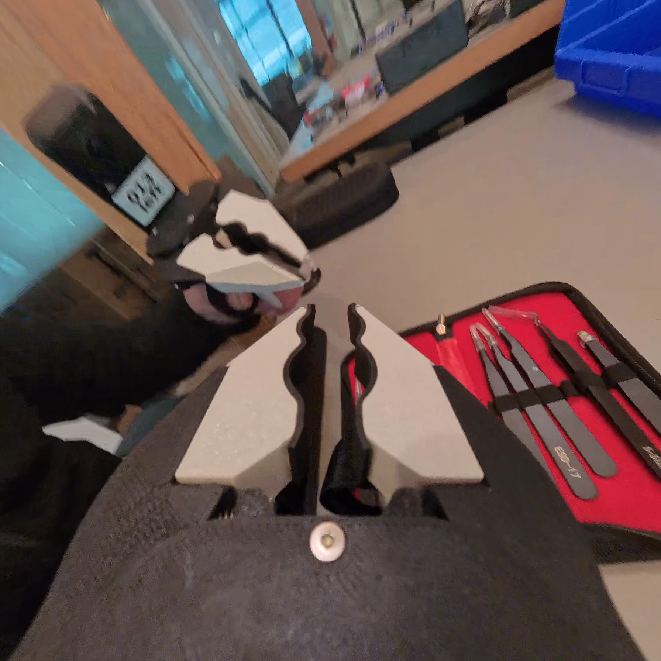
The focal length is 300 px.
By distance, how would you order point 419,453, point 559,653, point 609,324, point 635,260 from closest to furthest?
1. point 559,653
2. point 419,453
3. point 609,324
4. point 635,260

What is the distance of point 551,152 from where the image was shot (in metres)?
0.338

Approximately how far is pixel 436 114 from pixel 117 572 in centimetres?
65.6

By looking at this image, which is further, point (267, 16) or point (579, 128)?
point (267, 16)

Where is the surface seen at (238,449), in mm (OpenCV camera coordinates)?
(-21, 27, 68)

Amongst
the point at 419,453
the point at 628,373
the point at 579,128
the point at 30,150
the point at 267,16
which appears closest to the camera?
the point at 419,453

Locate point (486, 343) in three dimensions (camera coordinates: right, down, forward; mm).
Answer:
(114, 9, 217)

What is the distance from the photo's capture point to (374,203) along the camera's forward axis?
433 millimetres

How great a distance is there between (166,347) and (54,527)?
0.614 ft

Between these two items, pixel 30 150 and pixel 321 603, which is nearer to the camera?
pixel 321 603

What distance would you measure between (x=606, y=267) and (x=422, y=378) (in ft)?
0.730

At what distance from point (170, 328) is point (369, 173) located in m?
0.365

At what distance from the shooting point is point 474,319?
0.778ft

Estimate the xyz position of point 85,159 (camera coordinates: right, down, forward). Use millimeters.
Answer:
(-147, -102, 181)

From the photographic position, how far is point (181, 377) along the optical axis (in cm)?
38.9

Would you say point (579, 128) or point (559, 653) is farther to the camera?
point (579, 128)

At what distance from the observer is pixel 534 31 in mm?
420

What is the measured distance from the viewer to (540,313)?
0.697 ft

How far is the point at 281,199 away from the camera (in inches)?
148.39

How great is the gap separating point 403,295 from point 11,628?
1.181 ft

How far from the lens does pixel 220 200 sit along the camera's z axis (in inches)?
8.39

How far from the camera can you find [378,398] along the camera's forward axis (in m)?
0.082

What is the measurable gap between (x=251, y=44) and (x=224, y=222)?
19.519 ft
